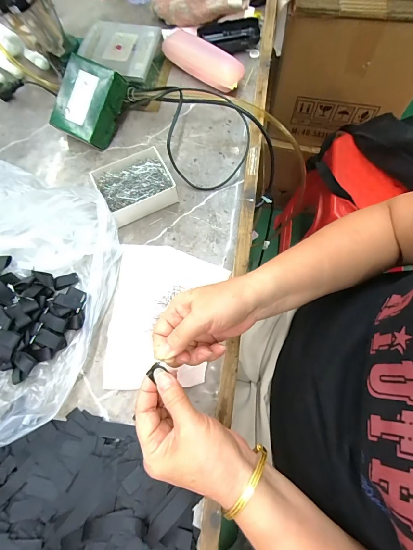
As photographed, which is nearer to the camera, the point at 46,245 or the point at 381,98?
the point at 46,245

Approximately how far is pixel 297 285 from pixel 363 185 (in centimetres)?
46.9

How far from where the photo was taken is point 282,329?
1.335 feet

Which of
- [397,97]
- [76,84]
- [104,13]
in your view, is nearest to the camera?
[76,84]

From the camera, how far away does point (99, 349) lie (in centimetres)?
36.7

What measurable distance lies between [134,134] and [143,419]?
43.0 centimetres

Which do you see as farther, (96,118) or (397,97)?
(397,97)

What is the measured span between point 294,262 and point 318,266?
0.027 m

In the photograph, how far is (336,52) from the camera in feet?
1.948

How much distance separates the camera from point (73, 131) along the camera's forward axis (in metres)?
0.437

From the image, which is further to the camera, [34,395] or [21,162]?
[21,162]

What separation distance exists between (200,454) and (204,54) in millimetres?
563

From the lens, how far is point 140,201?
0.393m

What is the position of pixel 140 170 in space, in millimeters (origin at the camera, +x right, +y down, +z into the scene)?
(-91, -146, 407)

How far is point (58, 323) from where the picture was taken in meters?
0.364

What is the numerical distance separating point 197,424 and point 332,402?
5.22 inches

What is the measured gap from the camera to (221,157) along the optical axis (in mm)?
459

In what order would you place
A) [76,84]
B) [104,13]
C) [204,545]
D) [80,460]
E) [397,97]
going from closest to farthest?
[204,545]
[80,460]
[76,84]
[104,13]
[397,97]

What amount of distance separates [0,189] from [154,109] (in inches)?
10.63

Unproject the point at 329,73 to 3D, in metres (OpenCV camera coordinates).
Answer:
(0.268, -0.440, 0.637)

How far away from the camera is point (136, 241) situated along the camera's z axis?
0.417m

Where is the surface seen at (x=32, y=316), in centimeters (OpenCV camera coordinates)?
(-20.9, 5.0, 35.0)

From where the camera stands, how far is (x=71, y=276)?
0.395 meters
